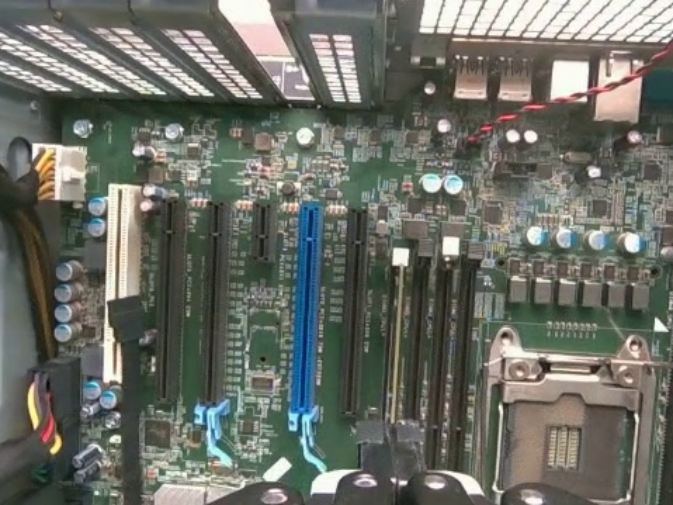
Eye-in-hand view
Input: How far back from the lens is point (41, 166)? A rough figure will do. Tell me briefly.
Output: In this image, the depth of point (41, 166) is roughly 22 cm.
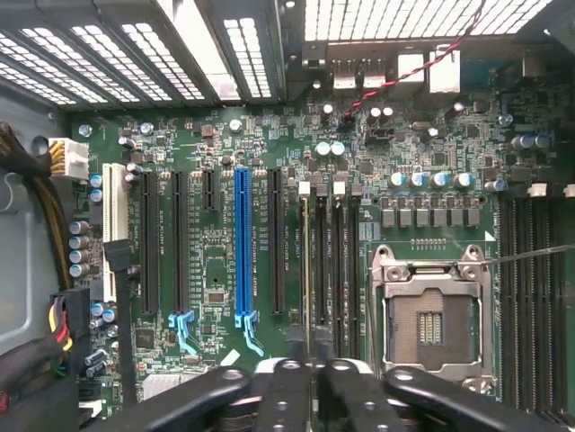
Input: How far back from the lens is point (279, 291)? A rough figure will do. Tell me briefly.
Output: In this image, the depth of point (279, 291) is roughly 22 cm.
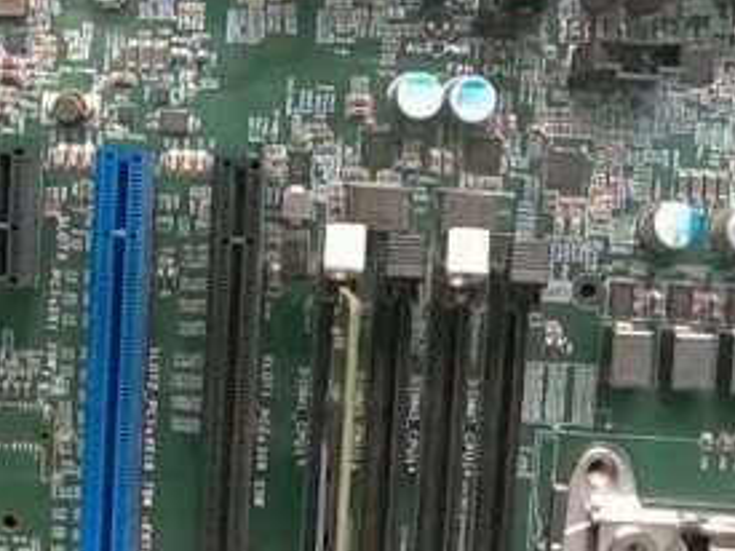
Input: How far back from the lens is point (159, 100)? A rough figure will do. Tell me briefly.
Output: In this image, the depth of point (159, 100) is roughly 19 cm.
